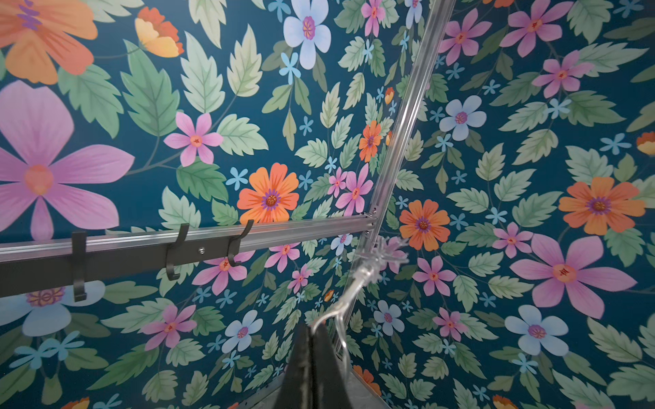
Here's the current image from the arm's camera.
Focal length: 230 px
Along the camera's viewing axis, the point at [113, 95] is 0.213 meters out.
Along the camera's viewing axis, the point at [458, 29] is 0.501 meters out.
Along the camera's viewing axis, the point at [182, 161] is 0.271 meters out.
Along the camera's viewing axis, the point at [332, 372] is 0.068 meters out.
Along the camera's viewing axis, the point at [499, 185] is 0.462 meters out.
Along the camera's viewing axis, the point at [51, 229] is 0.218 meters out.
